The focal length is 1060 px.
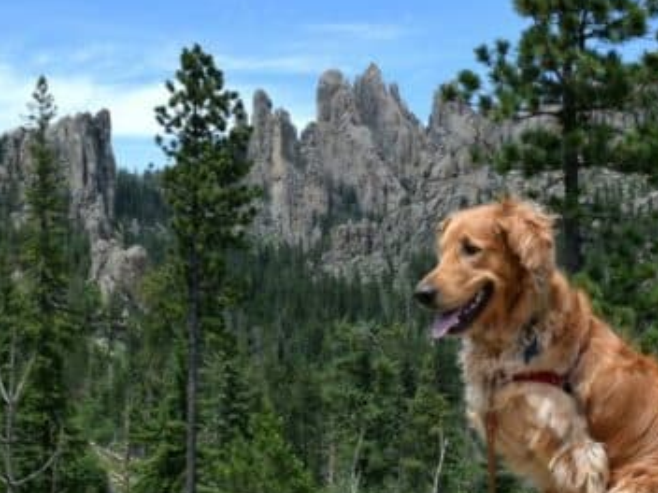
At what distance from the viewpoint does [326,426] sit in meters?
70.3

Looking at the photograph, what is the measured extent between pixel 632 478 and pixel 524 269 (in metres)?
1.10

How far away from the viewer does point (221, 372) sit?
155ft

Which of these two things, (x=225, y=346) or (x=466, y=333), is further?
(x=225, y=346)

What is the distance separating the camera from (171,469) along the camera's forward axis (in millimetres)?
37956

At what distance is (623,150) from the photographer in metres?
17.7

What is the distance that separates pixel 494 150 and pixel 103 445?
2674 inches

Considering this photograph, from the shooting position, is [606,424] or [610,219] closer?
[606,424]

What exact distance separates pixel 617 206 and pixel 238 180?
18.3 m

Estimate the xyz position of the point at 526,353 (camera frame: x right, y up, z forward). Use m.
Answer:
(0.92, -0.50, 4.88)

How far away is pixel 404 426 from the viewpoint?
2316 inches

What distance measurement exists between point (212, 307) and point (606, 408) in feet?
98.3

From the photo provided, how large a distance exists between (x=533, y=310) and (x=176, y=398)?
3909 cm

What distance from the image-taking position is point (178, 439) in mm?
38410

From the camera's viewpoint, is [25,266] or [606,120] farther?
[25,266]

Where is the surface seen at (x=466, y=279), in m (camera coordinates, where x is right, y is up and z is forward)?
(0.62, -0.15, 4.72)

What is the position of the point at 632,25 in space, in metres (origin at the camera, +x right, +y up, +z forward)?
(5.13, 3.76, 17.68)

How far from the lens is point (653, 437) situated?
480cm

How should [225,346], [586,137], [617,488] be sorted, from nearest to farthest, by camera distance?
[617,488] < [586,137] < [225,346]

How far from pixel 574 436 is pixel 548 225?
3.27ft

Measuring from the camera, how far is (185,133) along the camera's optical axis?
111 ft

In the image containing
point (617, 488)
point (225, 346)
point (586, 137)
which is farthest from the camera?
point (225, 346)

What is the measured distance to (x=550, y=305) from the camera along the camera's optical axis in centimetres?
489
